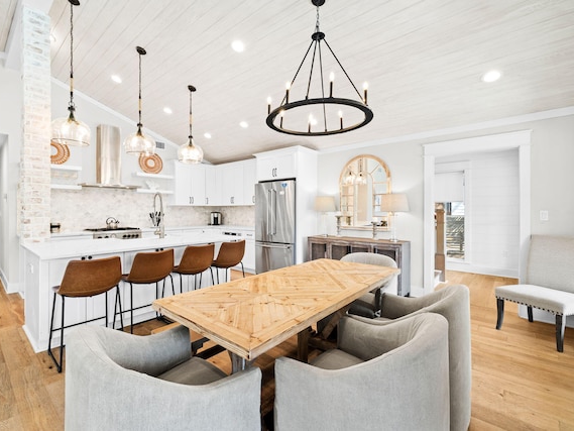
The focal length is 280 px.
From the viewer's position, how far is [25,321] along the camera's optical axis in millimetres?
2909

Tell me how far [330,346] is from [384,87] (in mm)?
2993

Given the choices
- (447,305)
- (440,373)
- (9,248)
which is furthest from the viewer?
(9,248)

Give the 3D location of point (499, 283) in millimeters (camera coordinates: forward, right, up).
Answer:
(5030, 3659, -1166)

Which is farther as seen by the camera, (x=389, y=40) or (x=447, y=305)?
(x=389, y=40)

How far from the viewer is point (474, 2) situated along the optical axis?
229cm

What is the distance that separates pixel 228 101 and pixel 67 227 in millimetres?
3707

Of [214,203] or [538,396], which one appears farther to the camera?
[214,203]

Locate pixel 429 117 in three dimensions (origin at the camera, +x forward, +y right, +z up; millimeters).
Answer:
(3861, 1894, 1310)

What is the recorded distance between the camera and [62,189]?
15.7 feet

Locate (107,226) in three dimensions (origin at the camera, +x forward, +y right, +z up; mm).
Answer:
(5346, -3504, -215)

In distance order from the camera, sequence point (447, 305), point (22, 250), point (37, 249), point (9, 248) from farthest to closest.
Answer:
point (9, 248), point (22, 250), point (37, 249), point (447, 305)

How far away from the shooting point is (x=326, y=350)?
1793mm

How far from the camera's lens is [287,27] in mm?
2881

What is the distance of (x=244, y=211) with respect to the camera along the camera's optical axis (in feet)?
22.0

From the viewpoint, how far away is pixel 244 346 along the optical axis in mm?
1038

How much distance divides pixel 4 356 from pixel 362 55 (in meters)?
4.42

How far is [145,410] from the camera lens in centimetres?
85

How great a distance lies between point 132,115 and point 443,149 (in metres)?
5.63

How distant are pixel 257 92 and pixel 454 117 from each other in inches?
105

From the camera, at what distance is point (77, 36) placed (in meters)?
3.70

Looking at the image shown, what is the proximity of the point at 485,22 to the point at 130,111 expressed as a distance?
5.61 metres
